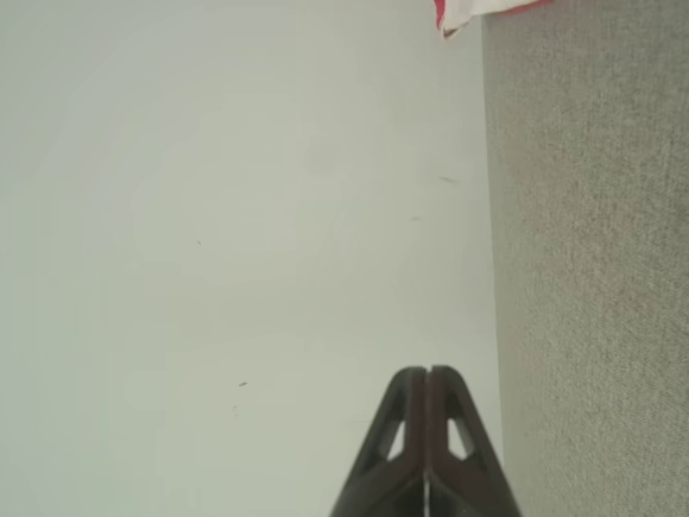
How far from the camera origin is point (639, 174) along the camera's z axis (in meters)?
0.161

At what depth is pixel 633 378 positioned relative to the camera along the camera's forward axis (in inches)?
6.56

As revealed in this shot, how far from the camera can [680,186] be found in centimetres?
14.0

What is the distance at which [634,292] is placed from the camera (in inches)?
6.50

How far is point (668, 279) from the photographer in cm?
14.5

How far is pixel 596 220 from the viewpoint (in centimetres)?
19.0

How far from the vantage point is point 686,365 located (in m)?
0.138

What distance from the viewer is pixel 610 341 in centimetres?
18.3

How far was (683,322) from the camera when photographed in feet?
0.453
